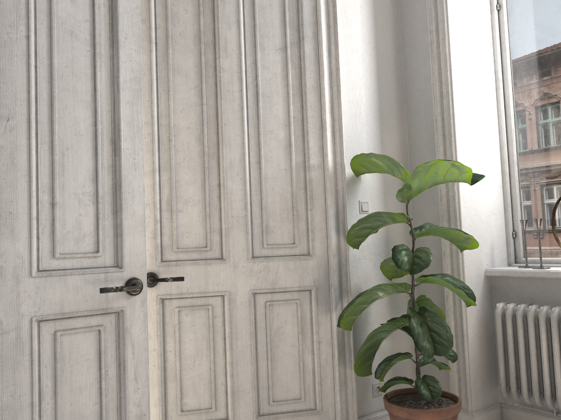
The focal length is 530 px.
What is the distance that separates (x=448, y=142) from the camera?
126 inches

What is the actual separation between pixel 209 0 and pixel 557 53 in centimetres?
208

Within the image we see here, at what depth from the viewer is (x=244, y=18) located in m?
2.99

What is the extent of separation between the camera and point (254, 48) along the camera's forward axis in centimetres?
300

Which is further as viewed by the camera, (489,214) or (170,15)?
(489,214)

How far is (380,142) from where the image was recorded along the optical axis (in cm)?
330

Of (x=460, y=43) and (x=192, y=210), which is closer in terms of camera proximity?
(x=192, y=210)

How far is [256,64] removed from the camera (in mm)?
2989

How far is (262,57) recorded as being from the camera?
118 inches

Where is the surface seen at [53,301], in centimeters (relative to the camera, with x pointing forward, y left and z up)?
(211, 92, -37)

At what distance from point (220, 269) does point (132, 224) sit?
661 mm

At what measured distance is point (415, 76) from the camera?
3.40 m

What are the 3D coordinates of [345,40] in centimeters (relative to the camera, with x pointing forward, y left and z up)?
(318, -39, 102)

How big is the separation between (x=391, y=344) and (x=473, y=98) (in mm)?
1604

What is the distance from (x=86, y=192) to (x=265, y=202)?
1026 millimetres

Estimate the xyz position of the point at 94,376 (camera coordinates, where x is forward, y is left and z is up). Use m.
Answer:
(2.21, 0.78, -0.70)

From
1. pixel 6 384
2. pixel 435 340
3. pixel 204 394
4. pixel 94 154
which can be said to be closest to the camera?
pixel 6 384

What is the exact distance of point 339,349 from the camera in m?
2.96

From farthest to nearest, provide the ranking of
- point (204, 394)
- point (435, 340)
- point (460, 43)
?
point (460, 43) > point (204, 394) > point (435, 340)

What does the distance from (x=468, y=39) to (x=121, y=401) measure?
2.85 metres

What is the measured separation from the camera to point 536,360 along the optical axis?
286cm

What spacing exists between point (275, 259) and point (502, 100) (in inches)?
72.3

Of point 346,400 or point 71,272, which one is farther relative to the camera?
point 346,400
